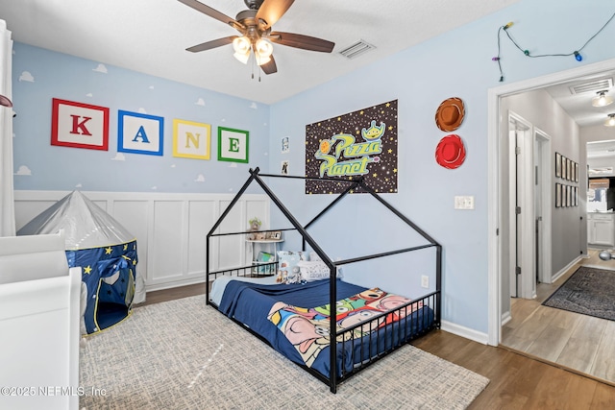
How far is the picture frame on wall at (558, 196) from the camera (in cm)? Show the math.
Edges: (558, 183), (558, 207)
Actual span ~ 32.8 cm
Apparent span = 207 - 183 = 24 px
Focal length ~ 300 px
Distance from the camera = focal length * actual span / apparent span = 300 * 32.8 / 24 = 410.0 cm
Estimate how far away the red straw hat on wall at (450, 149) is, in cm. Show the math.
Edges: (450, 134), (450, 169)
Actual span ~ 29.4 cm
Apparent span = 169 - 134 = 35 px
Distance from the camera = focal length * actual span / apparent span = 300 * 29.4 / 35 = 252.0 cm
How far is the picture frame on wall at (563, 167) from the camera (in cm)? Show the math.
Edges: (563, 156), (563, 178)
Actual span ~ 32.8 cm
Apparent span = 178 - 156 = 22 px
Distance from the camera = focal length * actual span / apparent span = 300 * 32.8 / 22 = 447.3 cm
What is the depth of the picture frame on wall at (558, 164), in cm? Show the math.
Edges: (558, 152), (558, 177)
Actual span ~ 33.8 cm
Apparent span = 177 - 152 = 25 px
Distance from the camera = focal length * actual span / apparent span = 300 * 33.8 / 25 = 405.6 cm
